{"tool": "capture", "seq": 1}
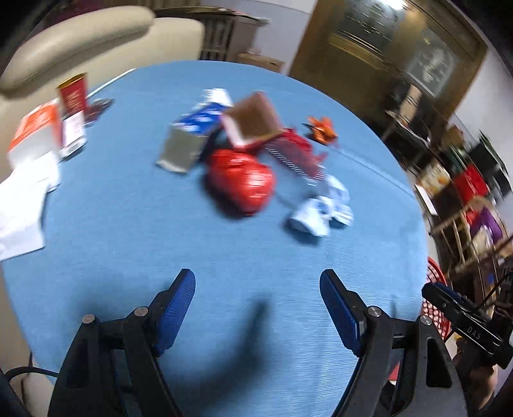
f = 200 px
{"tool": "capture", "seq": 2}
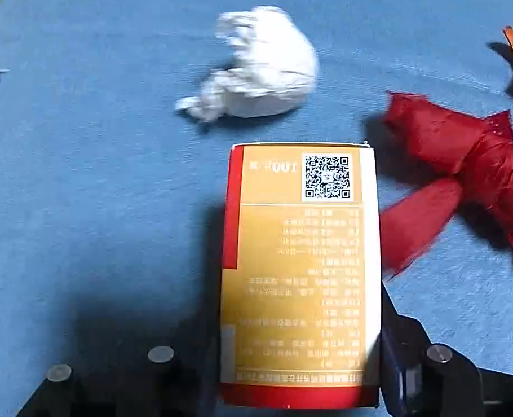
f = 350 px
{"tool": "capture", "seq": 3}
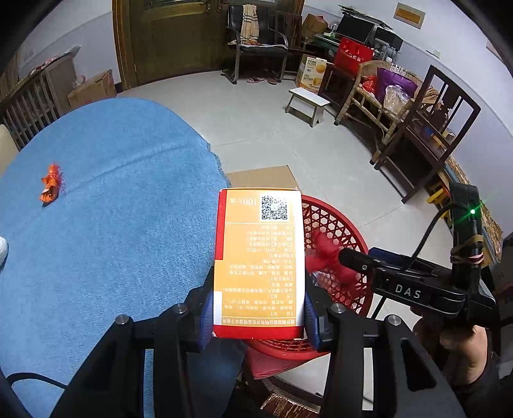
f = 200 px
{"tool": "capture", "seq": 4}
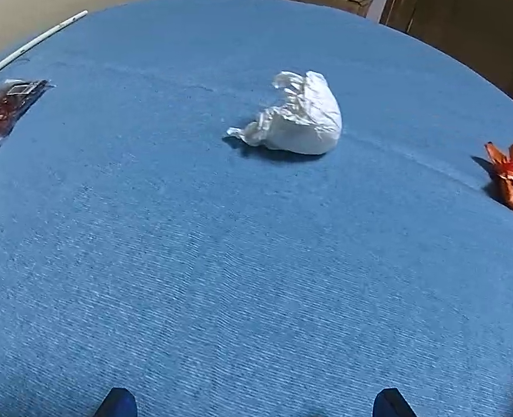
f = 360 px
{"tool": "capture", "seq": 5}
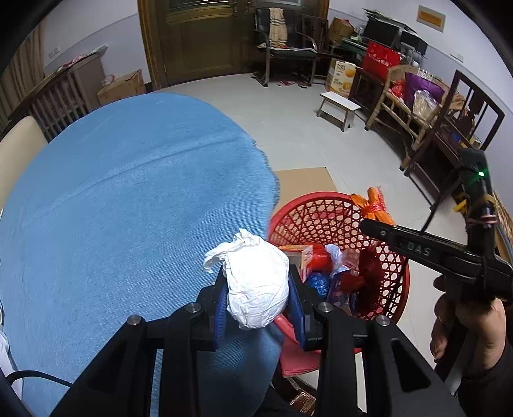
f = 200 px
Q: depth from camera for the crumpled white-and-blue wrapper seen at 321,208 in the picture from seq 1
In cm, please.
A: 19.9
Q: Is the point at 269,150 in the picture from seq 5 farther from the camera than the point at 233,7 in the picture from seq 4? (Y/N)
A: Y.
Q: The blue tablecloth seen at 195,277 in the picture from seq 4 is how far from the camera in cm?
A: 16.6
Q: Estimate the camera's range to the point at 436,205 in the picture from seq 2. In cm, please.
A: 13.0
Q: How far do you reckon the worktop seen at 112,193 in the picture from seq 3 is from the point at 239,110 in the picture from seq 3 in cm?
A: 149.5
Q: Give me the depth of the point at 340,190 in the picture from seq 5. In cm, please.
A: 104.2
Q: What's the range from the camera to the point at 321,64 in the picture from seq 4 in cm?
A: 36.4
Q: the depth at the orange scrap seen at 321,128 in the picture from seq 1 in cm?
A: 32.0
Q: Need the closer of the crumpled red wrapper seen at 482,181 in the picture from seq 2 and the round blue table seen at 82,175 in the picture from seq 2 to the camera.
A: crumpled red wrapper
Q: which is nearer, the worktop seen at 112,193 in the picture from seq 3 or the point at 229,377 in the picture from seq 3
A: point at 229,377 in the picture from seq 3
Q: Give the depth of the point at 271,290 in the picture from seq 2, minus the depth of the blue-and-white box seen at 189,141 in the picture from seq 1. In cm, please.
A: -9.4
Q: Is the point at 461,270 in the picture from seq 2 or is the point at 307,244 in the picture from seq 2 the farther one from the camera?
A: point at 461,270 in the picture from seq 2
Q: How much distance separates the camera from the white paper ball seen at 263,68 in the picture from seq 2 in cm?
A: 13.4
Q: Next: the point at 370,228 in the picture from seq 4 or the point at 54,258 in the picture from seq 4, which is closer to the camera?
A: point at 54,258 in the picture from seq 4
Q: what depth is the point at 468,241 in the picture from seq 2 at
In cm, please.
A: 14.1
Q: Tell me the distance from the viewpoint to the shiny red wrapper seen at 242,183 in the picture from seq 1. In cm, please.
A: 18.0
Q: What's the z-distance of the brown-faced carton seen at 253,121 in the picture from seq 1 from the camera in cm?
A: 18.0
